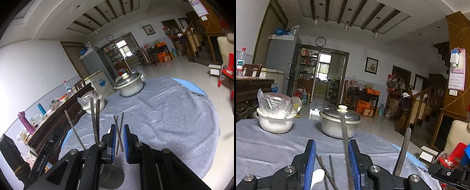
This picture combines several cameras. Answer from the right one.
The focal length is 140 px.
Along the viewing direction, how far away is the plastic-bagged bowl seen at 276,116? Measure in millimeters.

approx. 457 mm

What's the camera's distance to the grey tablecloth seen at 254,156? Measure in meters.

approx. 0.289 m

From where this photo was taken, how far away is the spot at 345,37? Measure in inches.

approx. 187.6 in

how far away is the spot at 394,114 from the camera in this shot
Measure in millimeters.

approx. 4872 mm

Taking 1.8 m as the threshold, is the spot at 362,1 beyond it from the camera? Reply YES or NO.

YES

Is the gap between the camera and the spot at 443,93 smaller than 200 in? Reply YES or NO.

YES

